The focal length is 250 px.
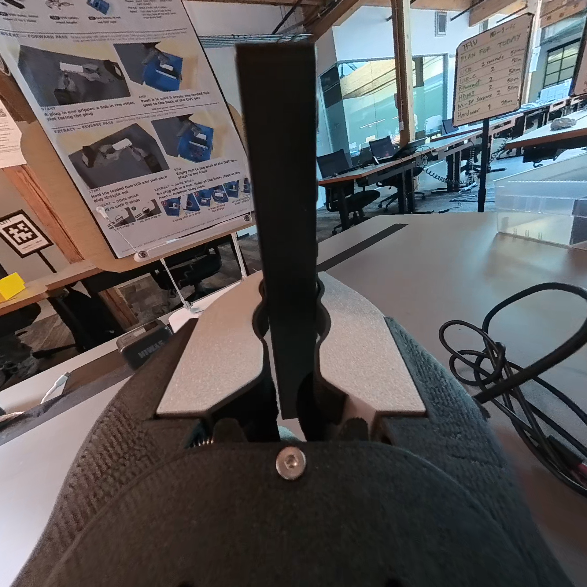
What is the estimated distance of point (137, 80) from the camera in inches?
15.78

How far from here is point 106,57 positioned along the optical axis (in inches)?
15.06

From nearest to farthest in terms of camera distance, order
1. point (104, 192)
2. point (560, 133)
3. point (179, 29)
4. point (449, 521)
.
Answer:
point (449, 521), point (104, 192), point (179, 29), point (560, 133)

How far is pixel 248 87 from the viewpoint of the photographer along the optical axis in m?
0.067

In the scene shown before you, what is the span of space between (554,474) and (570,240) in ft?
1.305

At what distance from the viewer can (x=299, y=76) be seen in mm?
67

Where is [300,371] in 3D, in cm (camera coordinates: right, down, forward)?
(0.4, 4.1, 13.0)

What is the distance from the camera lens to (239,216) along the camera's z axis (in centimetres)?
47.8

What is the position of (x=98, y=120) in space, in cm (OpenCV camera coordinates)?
(-30.0, -26.5, 37.9)

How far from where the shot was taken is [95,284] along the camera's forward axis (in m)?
1.397

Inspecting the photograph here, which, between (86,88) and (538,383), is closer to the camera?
(538,383)

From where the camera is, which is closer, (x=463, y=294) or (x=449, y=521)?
(x=449, y=521)

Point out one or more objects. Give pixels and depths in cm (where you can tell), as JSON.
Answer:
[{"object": "instruction board", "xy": [127, 127], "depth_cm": 39.5}, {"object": "long black USB hub", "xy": [279, 159], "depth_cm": 7.7}, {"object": "clear bin", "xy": [540, 203]}, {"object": "grey table", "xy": [444, 273], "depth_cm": 42.0}]

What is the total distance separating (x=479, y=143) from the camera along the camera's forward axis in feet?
11.396

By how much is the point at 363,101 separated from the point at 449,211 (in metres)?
3.486

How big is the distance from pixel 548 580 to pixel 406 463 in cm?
2.3

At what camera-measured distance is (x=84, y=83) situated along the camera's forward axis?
37.1 cm

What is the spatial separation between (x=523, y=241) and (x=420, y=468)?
57.1 centimetres
